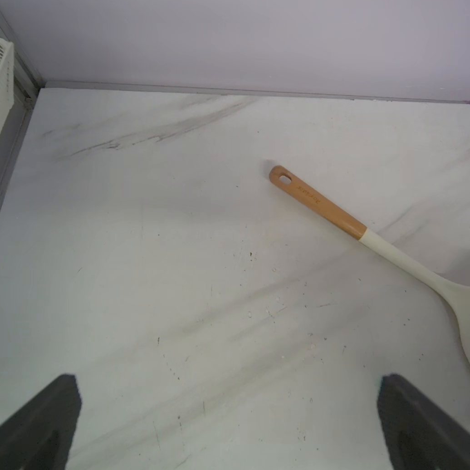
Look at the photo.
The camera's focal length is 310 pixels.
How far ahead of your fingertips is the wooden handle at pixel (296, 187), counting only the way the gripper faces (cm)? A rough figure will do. ~27 cm.
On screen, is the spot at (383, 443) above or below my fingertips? Below.
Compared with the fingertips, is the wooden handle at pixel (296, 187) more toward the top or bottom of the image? Top.
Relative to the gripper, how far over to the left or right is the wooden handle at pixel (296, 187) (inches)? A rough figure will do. 3 in right.
